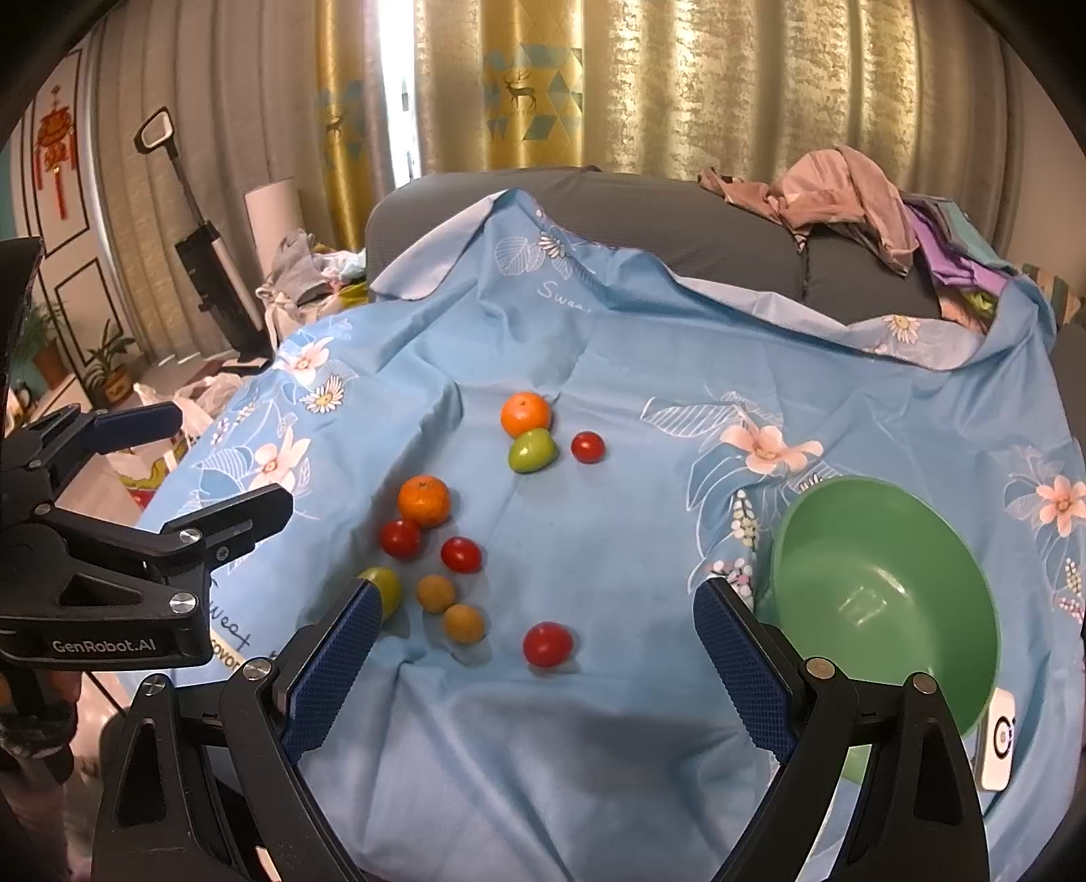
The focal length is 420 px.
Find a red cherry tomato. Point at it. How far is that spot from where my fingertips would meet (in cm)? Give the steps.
Where the fingertips would meet: pixel (544, 580), depth: about 12.9 cm
Red cherry tomato: pixel (548, 644), depth: about 22.9 cm
Forward = object depth - fingertip depth = 22.9 - 12.9 = 10.0 cm
Right of the fingertips: about 0.4 cm
Down from the fingertips: about 6.8 cm
Distance = sqrt(forward^2 + right^2 + down^2) = sqrt(10.0^2 + 0.4^2 + 6.8^2) = 12.1 cm
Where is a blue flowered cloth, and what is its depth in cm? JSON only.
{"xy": [461, 764], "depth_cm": 17.3}
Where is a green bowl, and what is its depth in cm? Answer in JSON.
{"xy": [876, 586], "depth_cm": 24.2}
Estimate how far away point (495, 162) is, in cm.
88.5
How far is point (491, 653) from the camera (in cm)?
24.3
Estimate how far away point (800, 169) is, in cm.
45.2
